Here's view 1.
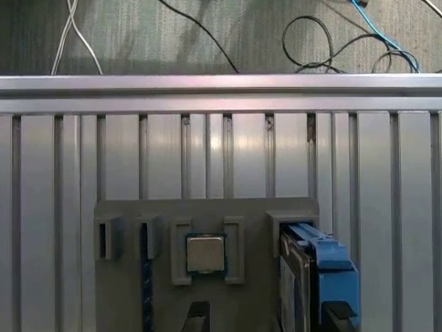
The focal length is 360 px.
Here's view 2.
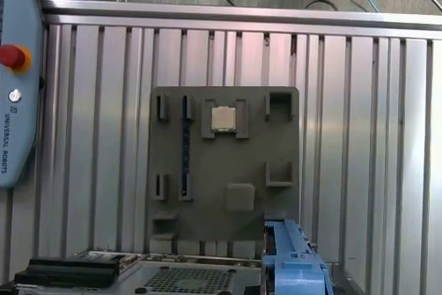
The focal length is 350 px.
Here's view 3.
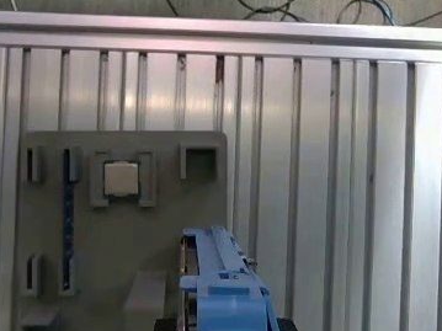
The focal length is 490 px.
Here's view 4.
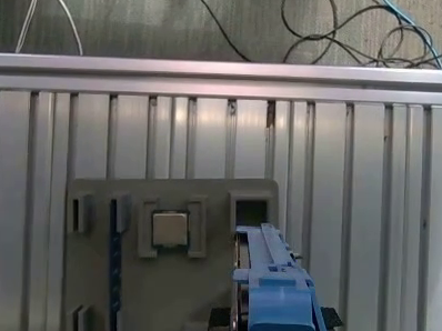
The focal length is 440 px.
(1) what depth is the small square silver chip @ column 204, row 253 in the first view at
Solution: Close to 32 centimetres.
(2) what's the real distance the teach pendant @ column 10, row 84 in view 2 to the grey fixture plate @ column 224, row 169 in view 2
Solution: ~31 centimetres
